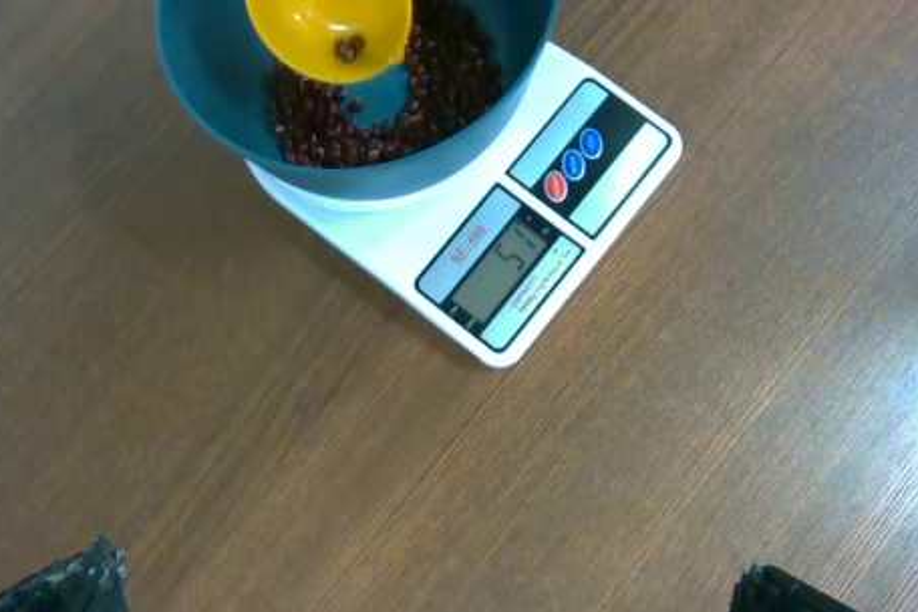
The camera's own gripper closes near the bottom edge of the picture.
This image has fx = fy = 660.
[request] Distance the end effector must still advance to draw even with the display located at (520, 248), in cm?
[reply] 24.3 cm
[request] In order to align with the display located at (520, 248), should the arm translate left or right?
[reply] right
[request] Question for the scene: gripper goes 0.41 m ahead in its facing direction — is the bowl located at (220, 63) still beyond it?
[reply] no
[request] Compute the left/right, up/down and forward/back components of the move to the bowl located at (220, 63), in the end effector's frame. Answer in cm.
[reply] left: 10.2 cm / up: 6.5 cm / forward: 26.4 cm
